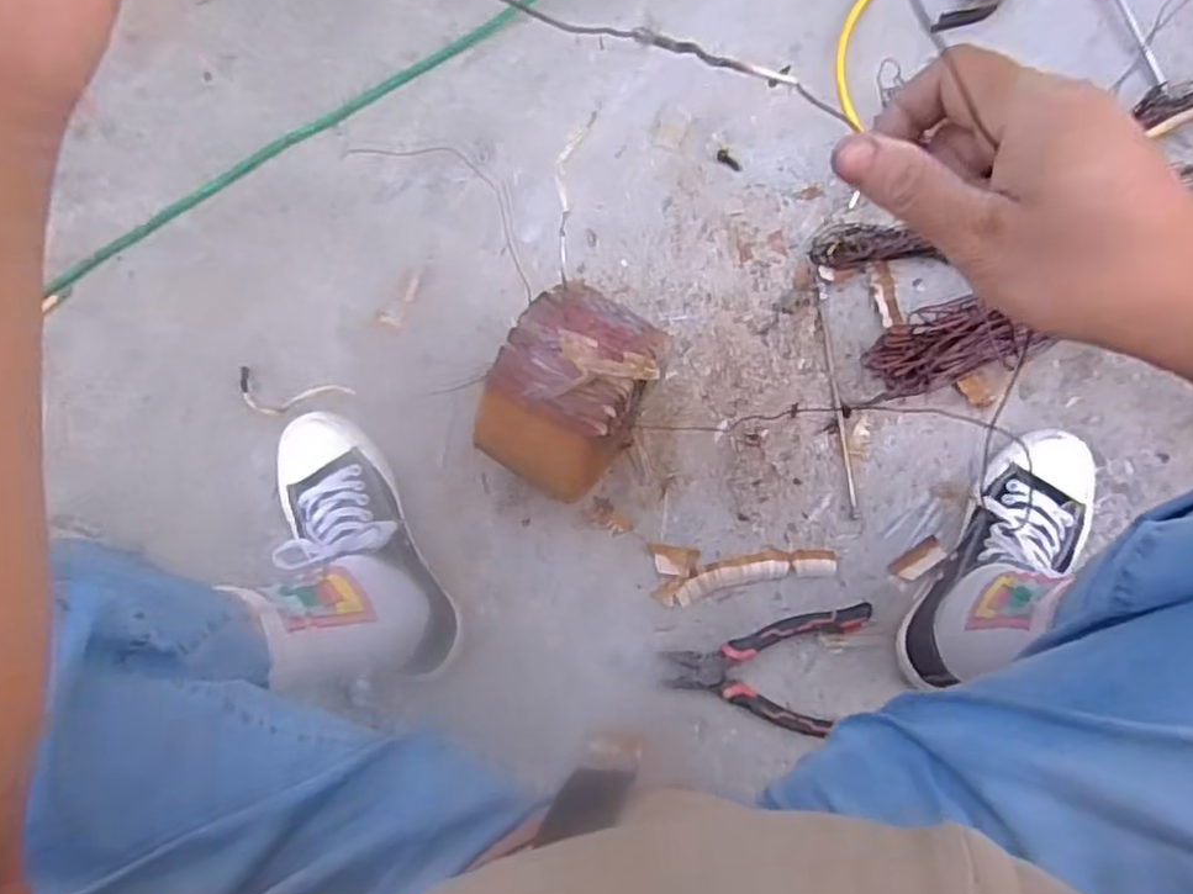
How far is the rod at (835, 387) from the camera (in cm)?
74.2
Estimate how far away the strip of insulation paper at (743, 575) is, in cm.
71.0
